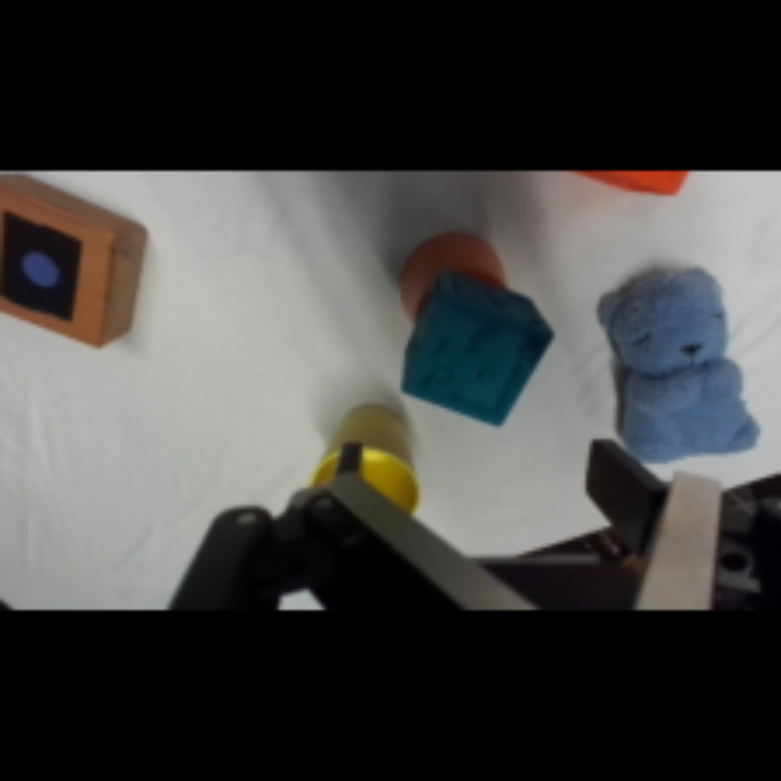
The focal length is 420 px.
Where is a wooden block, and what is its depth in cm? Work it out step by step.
Position in the image: (67, 266)
Edges: (38, 325), (84, 205)
Size in pixels = sqrt((84 - 38)^2 + (325 - 205)^2) = 129 px
Physical size ≈ 9.0 cm
Distance = focal length * physical size / size in pixels = 420 * 9.0 / 129 = 29.3 cm
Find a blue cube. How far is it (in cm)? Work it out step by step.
Position in the image: (475, 346)
Edges: (420, 326), (533, 374)
Size in pixels = sqrt((533 - 420)^2 + (374 - 326)^2) = 123 px
Physical size ≈ 5.6 cm
Distance = focal length * physical size / size in pixels = 420 * 5.6 / 123 = 19.1 cm
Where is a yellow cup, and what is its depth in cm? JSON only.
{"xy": [360, 423], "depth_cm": 32.3}
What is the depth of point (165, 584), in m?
0.46
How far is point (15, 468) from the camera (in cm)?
39.5
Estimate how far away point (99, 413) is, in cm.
36.8
